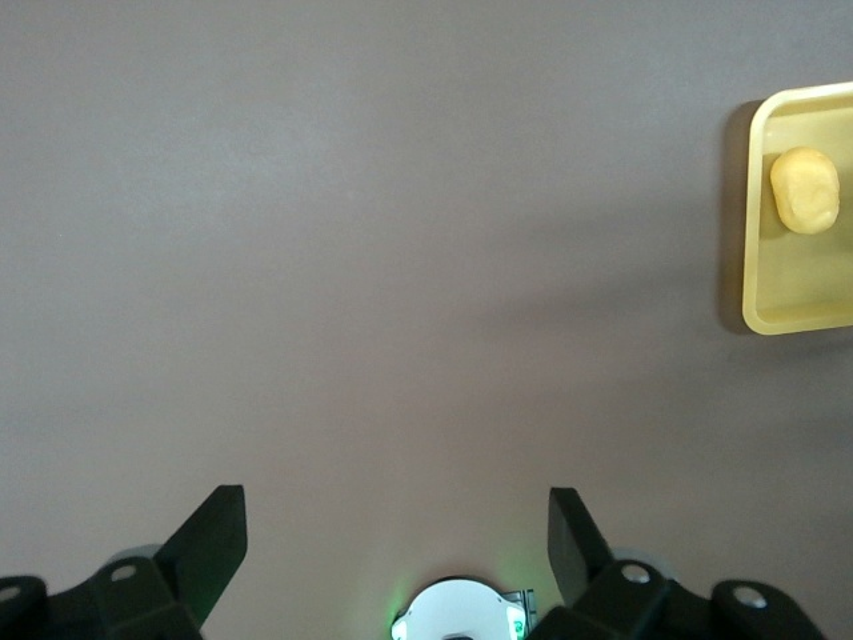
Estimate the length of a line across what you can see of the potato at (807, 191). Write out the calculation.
True size: about 9.2 cm
Opposite edges: (797, 148), (817, 233)
Size in pixels = sqrt((817 - 797)^2 + (233 - 148)^2) = 87 px
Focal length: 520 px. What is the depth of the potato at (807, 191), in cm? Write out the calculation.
Depth = focal length * true size / size in pixels = 520 * 9.2 / 87 = 55.0 cm
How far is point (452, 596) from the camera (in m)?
0.69
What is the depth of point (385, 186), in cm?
56.5
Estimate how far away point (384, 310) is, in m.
0.60
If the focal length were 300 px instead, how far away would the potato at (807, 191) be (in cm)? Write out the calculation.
Depth = focal length * true size / size in pixels = 300 * 9.2 / 87 = 31.7 cm
